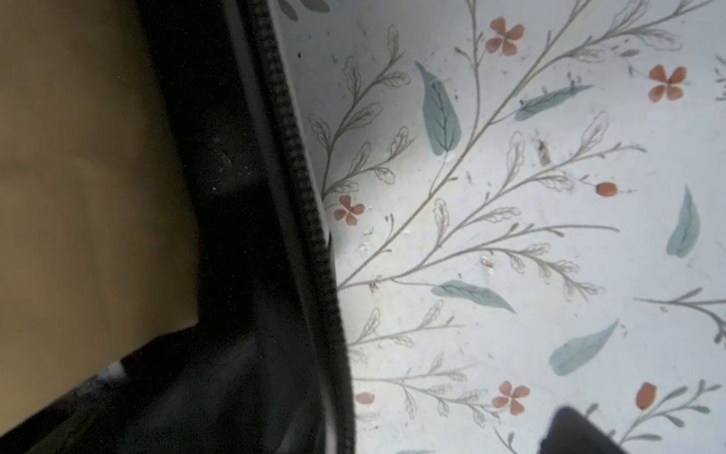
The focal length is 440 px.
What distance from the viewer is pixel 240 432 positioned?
12.2 centimetres

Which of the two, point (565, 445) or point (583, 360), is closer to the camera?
point (565, 445)

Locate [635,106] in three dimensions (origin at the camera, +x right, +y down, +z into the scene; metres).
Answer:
(0.103, -0.044, 0.174)

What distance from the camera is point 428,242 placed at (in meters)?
0.19

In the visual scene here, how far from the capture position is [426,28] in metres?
0.17

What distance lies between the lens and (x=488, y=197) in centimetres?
18.3

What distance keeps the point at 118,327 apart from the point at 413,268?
119mm

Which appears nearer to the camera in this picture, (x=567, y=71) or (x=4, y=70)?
(x=4, y=70)

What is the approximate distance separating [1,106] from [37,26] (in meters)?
0.02

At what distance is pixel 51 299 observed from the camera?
93mm

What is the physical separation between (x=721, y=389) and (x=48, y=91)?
0.26 metres

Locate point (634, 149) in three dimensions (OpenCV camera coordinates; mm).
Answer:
(104, -29, 178)

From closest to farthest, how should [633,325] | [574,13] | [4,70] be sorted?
[4,70], [574,13], [633,325]

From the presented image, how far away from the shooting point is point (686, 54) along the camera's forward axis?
169 millimetres

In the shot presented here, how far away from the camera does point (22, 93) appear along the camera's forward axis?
0.08 metres

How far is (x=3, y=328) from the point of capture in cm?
9.1

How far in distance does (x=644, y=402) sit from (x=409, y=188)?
130mm

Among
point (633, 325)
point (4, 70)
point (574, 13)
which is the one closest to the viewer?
point (4, 70)

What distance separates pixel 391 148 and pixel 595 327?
0.11 meters

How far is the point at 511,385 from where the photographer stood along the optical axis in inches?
7.96

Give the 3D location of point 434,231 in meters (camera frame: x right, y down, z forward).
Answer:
(0.028, 0.001, 0.187)

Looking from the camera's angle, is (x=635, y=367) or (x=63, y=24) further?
(x=635, y=367)

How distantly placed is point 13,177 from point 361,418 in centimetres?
16.6
